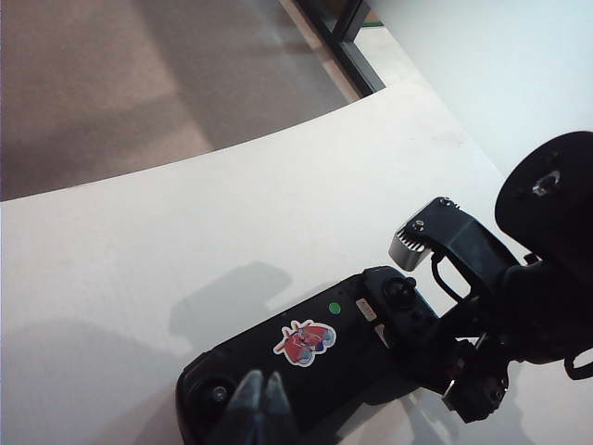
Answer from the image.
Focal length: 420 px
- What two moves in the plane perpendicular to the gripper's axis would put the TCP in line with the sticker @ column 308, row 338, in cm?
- You'd move 1.0 centimeters to the right and 15.0 centimeters down.
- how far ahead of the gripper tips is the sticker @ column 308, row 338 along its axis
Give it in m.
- 0.171 meters along the approach axis.
